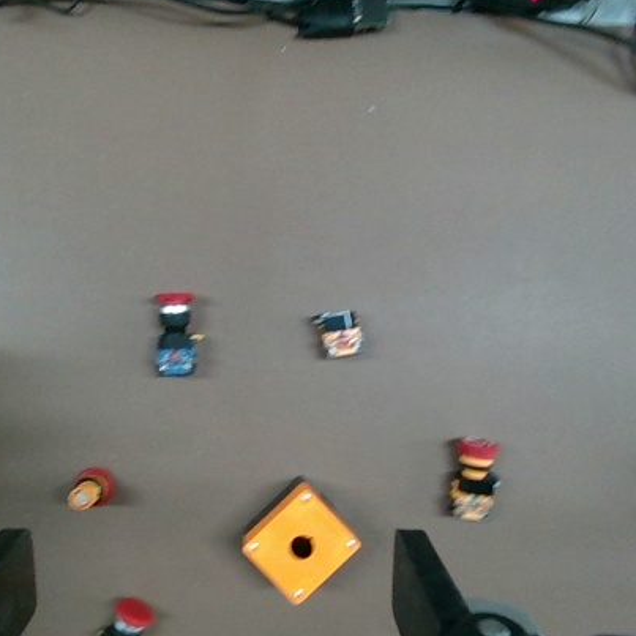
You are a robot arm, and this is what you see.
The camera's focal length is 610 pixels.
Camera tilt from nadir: 6°
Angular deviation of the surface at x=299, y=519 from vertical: 86°
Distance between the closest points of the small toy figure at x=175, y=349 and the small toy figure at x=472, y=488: 260 mm
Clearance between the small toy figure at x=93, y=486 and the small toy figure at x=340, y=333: 239 mm
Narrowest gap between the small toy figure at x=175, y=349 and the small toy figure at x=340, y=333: 105 mm
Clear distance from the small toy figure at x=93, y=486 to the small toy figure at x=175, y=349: 113 mm
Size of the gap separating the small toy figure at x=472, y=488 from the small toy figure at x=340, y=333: 130 mm
